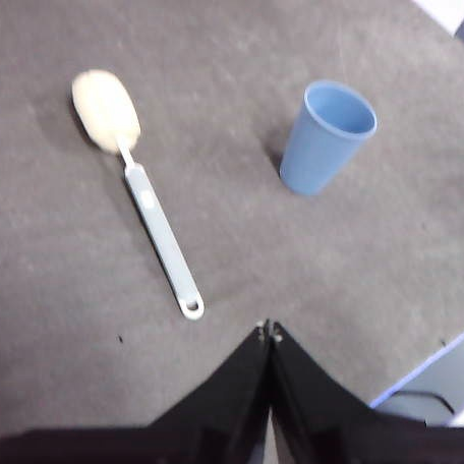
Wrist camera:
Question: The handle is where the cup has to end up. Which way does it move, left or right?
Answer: Left

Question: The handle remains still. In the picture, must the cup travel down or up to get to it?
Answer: Down

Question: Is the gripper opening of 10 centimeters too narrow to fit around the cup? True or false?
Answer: False

